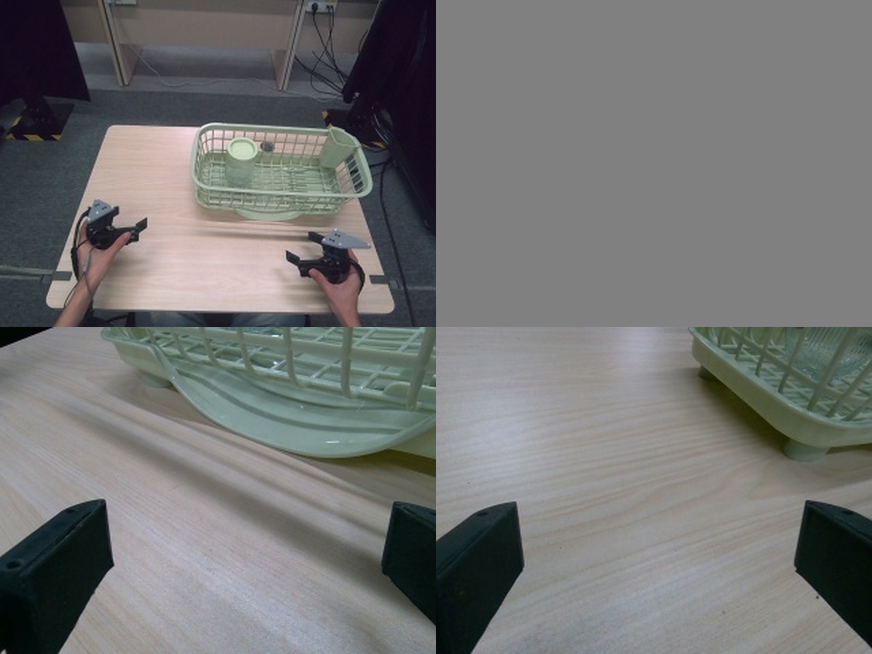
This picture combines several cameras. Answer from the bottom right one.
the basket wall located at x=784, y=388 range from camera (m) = 0.228
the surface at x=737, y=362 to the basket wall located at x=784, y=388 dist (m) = 0.044
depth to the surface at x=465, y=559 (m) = 0.062
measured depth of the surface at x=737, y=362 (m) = 0.245
